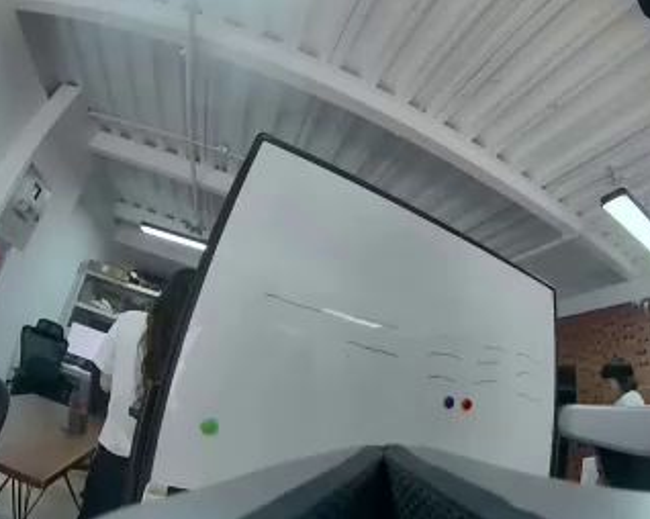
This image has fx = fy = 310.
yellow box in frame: Nope
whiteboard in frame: Yep
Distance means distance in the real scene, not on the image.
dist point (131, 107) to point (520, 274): 10 feet
